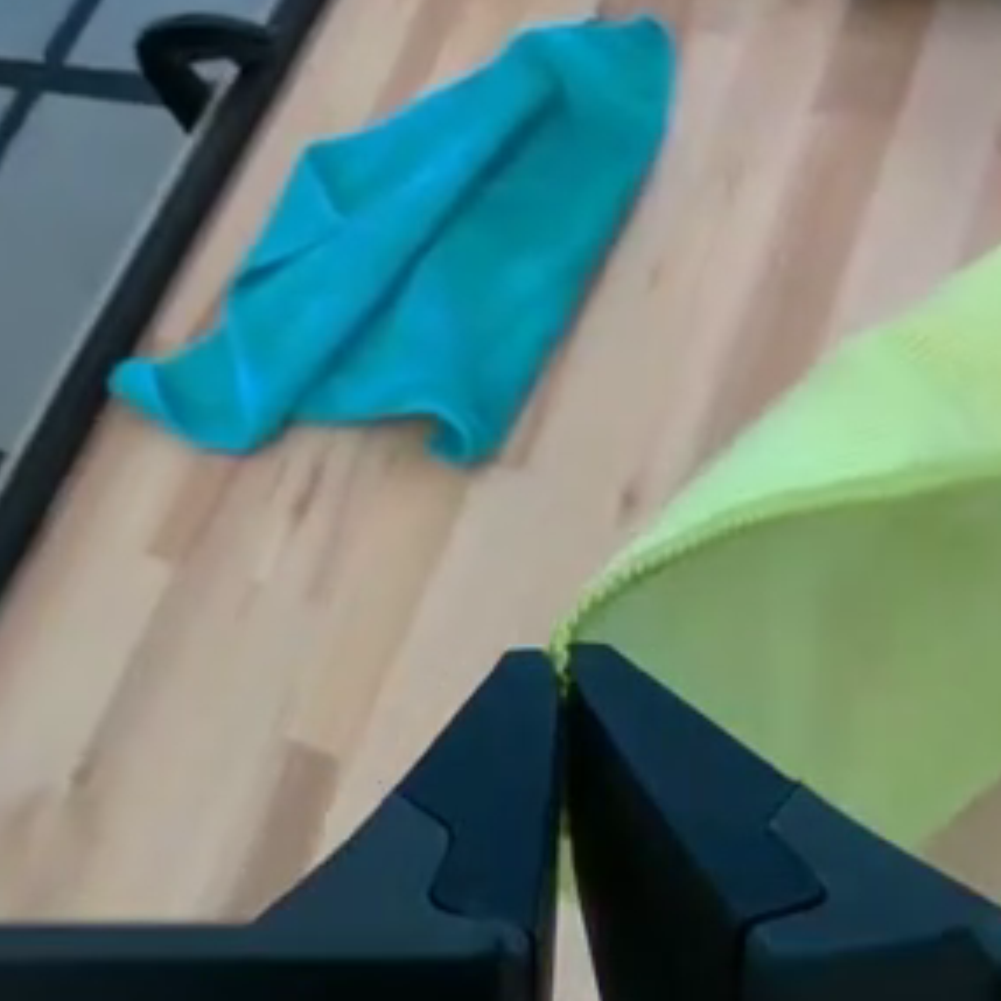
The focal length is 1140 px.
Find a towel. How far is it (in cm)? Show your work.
Position in the image: (449, 215)
Edges: (298, 418), (646, 19)
Span in pixels = √((646 - 298)² + (418 - 19)²) = 529 px
True span ≈ 28.4 cm
Distance from the camera = focal length · true span / span in pixels = 1140 · 28.4 / 529 = 61.2 cm
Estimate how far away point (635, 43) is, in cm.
60.2
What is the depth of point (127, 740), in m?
0.53
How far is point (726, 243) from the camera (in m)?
0.54
